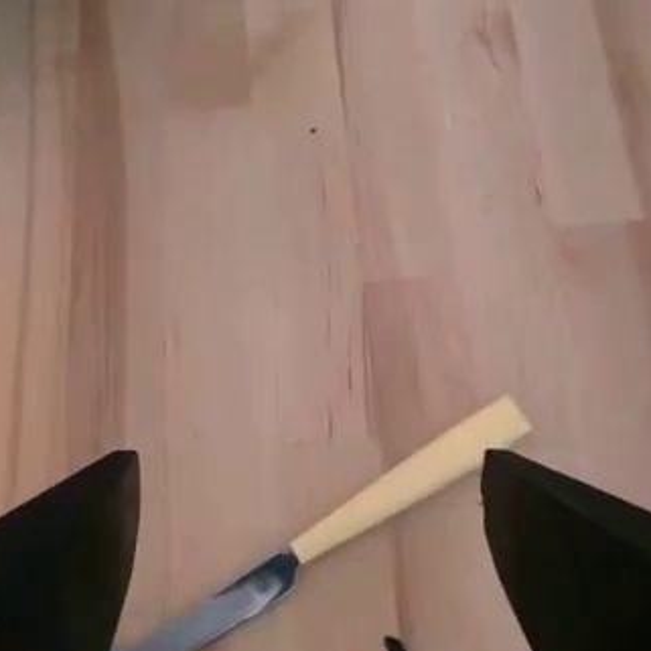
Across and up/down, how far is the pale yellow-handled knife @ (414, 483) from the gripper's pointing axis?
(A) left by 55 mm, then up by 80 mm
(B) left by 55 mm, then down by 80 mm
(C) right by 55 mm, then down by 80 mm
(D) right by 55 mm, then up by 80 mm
(C)
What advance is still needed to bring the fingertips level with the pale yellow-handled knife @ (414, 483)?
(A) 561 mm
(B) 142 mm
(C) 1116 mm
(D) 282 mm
(B)
